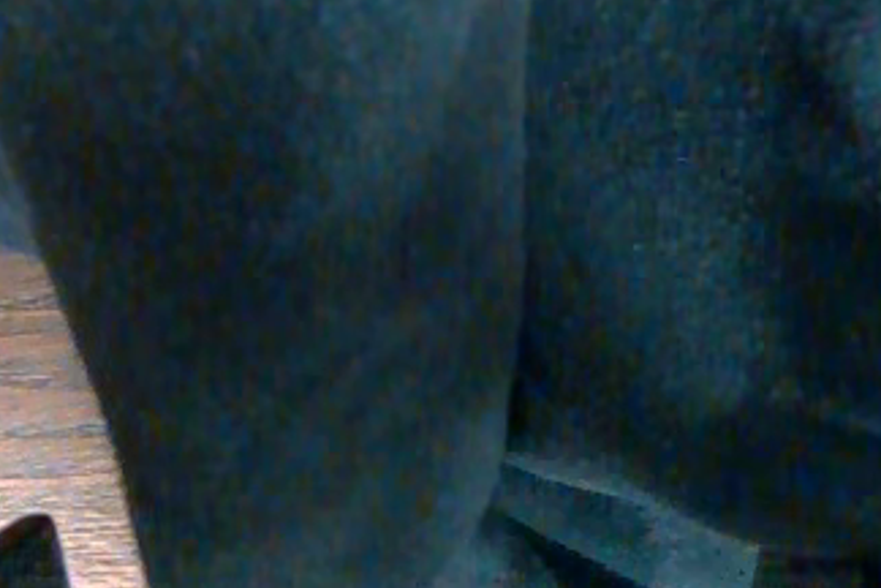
[INFO] Euclidean distance to the fabric at x=613, y=134 from fingertips (inches): 2.1
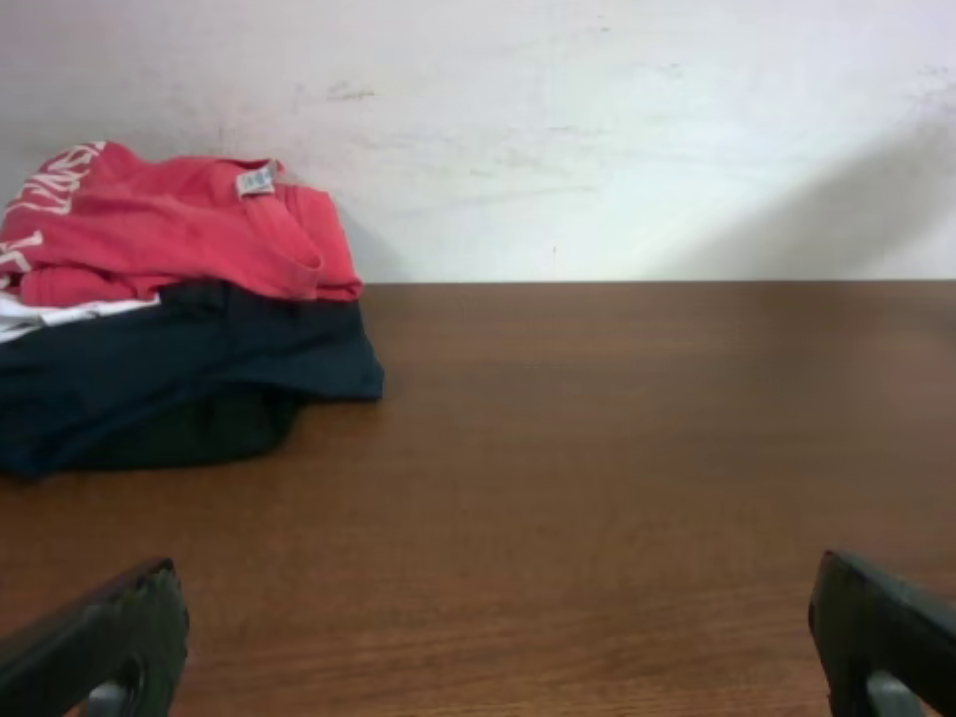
[INFO] Euclidean distance to the cloth at x=124, y=226 from fingertips (inches): 15.5
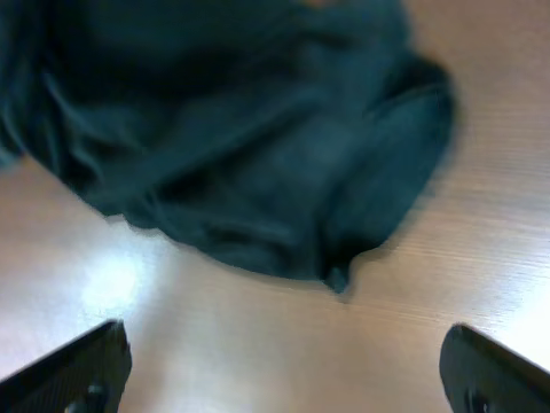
[INFO] Euclidean distance to the fabric at x=236, y=119 from fingertips (inches): 7.0
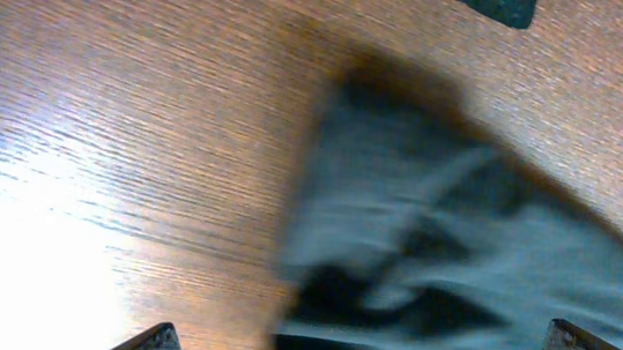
[INFO] Euclidean distance to the fabric at x=439, y=255 from fingertips (inches): 4.2
